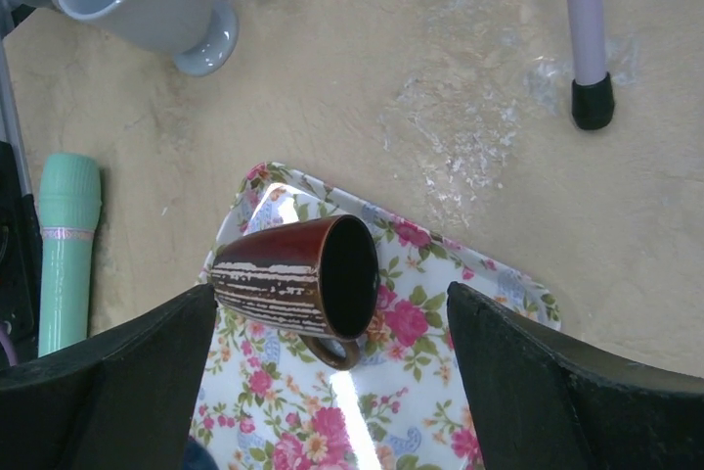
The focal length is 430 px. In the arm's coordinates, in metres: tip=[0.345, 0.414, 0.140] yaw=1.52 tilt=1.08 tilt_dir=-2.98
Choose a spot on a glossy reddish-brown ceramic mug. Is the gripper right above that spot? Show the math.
Glossy reddish-brown ceramic mug: at (294, 274)
Where the gripper would land: (399, 325)
Offset right in the image ~ -0.035 m
Offset up in the image ~ 0.023 m
Image right, in the arm's axes = (cos(yaw), sin(yaw)) = (cos(1.52), sin(1.52)) = (0.051, 0.999)
Image up, in the arm's axes = (-sin(yaw), cos(yaw)) = (-0.999, 0.051)
Move = offset right * image right + offset up * image up = -0.035 * (0.051, 0.999) + 0.023 * (-0.999, 0.051) = (-0.025, -0.034) m
New position = tip + move = (0.345, 0.414) + (-0.025, -0.034) = (0.320, 0.380) m
Length of the move = sqrt((-0.025)**2 + (-0.034)**2) = 0.042 m
Lined up (within 0.02 m)? 0.042 >= 0.02, so no
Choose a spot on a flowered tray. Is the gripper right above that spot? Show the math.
Flowered tray: at (294, 415)
Where the gripper would land: (399, 325)
Offset right in the image ~ -0.070 m
Offset up in the image ~ -0.056 m
Image right, in the arm's axes = (cos(yaw), sin(yaw)) = (cos(1.52), sin(1.52)) = (0.051, 0.999)
Image up, in the arm's axes = (-sin(yaw), cos(yaw)) = (-0.999, 0.051)
Move = offset right * image right + offset up * image up = -0.070 * (0.051, 0.999) + (-0.056) * (-0.999, 0.051) = (0.052, -0.073) m
New position = tip + move = (0.345, 0.414) + (0.052, -0.073) = (0.397, 0.341) m
Length of the move = sqrt(0.052**2 + (-0.073)**2) = 0.090 m
Lined up (within 0.02 m)? 0.090 >= 0.02, so no
